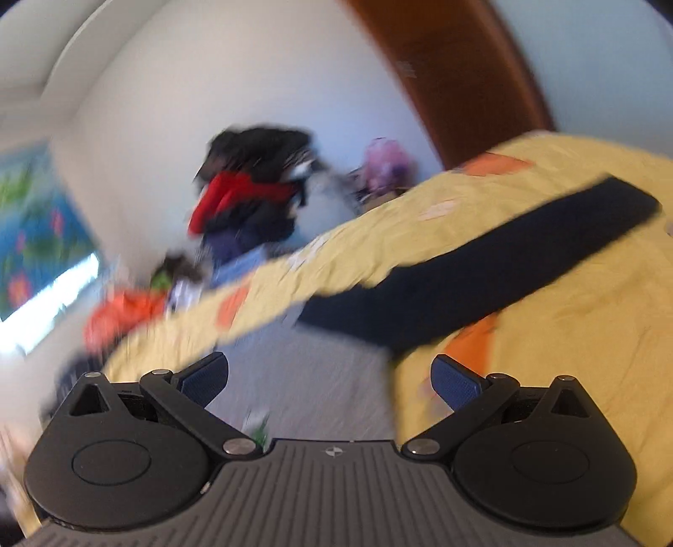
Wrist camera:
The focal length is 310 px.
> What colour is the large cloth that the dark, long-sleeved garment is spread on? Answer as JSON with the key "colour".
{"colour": "yellow"}
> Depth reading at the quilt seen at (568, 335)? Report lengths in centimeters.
16.1
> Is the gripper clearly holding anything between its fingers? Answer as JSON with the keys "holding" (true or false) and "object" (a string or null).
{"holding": false, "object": null}
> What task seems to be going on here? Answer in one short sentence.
The gripper seems to be handling or folding a piece of clothing laid out on a bed.
